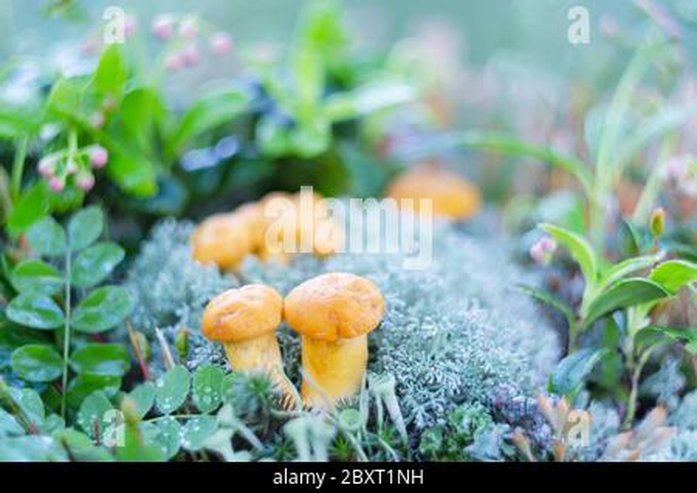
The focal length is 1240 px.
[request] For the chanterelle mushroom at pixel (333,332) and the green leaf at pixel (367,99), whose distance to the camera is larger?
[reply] The green leaf.
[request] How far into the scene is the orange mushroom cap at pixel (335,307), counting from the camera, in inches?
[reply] About 13.7 inches.
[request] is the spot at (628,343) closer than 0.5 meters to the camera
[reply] yes
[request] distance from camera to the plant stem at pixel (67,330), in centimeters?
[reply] It's 38.2 centimeters away.
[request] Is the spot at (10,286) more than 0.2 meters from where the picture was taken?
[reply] yes
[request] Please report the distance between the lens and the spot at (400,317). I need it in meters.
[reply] 0.374 meters from the camera.
